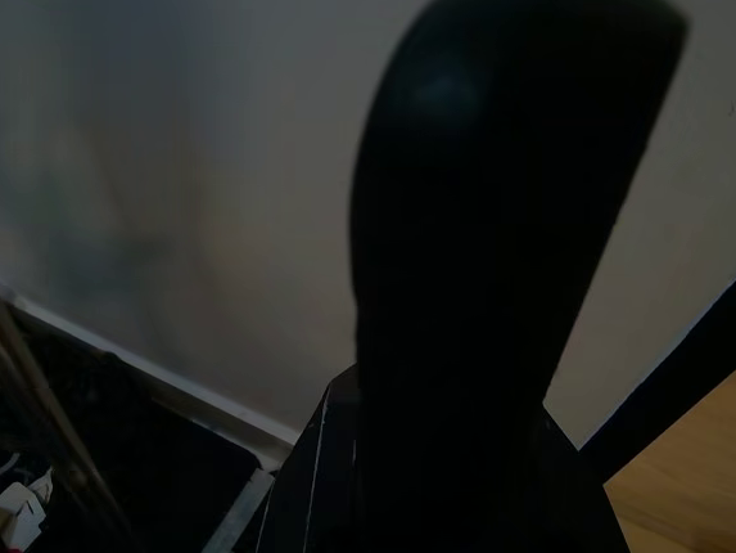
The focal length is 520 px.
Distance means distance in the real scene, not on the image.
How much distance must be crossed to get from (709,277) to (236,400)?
552mm

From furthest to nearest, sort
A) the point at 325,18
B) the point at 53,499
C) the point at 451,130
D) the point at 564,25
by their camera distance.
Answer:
1. the point at 53,499
2. the point at 325,18
3. the point at 564,25
4. the point at 451,130

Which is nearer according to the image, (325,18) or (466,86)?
(466,86)

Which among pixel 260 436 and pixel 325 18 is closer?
pixel 325 18

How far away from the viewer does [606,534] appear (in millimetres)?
71

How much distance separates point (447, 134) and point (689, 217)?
11.80 inches

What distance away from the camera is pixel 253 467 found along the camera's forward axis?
0.704 metres

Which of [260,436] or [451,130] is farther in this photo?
[260,436]

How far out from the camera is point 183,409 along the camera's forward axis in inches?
28.75

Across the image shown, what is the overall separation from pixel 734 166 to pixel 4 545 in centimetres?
79.6

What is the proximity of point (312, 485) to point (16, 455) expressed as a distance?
748 millimetres

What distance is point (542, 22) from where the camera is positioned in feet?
0.298

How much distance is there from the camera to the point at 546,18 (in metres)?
0.098

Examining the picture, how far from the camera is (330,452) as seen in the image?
76mm

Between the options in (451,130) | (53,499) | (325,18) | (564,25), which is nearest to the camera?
(451,130)

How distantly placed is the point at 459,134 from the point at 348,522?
5.1 centimetres

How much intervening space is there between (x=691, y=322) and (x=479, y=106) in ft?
1.141

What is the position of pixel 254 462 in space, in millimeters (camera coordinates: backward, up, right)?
(-710, -253, -156)

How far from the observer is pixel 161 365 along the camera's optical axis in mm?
706

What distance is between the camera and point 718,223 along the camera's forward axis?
0.968ft

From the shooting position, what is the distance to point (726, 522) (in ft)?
2.613

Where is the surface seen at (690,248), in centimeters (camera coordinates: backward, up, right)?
(-31.0, 1.7, 19.5)

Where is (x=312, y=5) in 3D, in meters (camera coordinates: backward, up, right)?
(-0.314, 0.164, -0.034)
